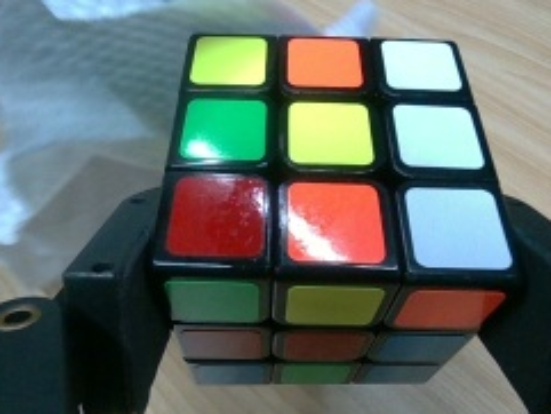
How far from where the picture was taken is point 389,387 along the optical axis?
0.18 metres

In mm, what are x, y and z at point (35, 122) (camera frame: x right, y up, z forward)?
(-51, 18, 104)

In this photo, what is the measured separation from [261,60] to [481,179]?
0.04 metres

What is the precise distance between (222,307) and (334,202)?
22 mm

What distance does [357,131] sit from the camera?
0.251 ft

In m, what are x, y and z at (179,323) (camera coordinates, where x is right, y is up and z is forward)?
(-0.015, -0.018, 0.077)

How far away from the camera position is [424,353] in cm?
8.6

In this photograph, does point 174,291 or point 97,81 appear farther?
point 97,81

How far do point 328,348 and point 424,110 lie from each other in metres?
0.04

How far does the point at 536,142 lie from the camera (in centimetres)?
26.3

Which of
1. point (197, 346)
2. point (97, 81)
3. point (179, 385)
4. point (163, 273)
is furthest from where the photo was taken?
point (179, 385)

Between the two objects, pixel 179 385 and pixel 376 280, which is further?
pixel 179 385

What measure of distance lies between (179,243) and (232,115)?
0.077 feet

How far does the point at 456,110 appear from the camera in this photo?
7.9cm

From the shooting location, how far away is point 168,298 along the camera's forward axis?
0.230ft

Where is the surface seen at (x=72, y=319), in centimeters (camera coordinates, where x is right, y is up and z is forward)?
(-2.5, -1.4, 6.2)

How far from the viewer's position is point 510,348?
0.07m

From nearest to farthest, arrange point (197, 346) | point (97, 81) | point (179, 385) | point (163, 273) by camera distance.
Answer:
point (163, 273) < point (197, 346) < point (97, 81) < point (179, 385)

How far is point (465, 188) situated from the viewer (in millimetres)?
71

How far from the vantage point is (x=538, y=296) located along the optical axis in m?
0.07

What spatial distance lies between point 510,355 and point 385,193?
3.2 cm

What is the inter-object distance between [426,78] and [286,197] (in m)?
0.03

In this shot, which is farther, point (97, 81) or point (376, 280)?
point (97, 81)
